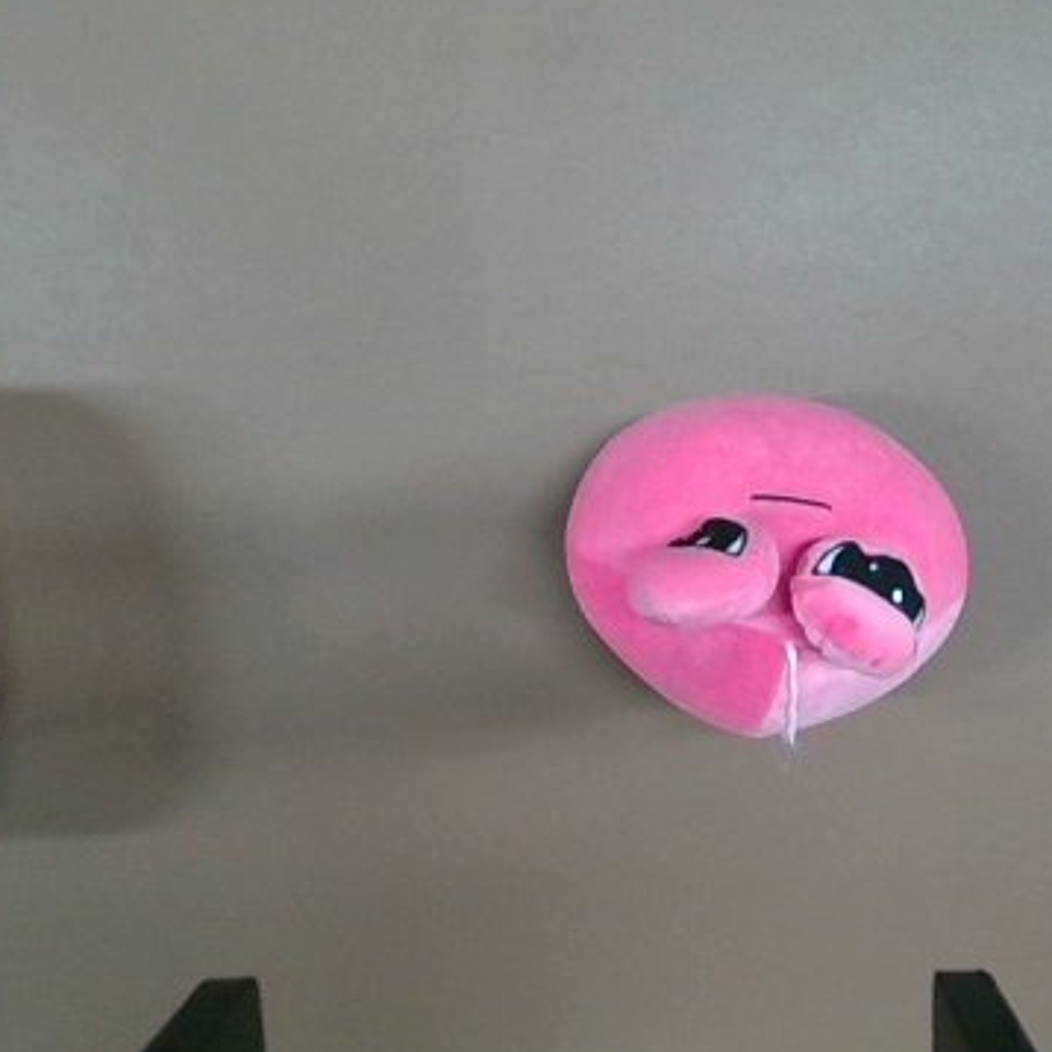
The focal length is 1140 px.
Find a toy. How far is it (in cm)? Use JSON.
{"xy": [768, 553], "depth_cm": 44.4}
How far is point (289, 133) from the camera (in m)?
0.566
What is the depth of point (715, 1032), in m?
0.674
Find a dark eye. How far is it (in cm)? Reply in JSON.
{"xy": [880, 574], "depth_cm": 44.9}
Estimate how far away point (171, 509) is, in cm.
61.2
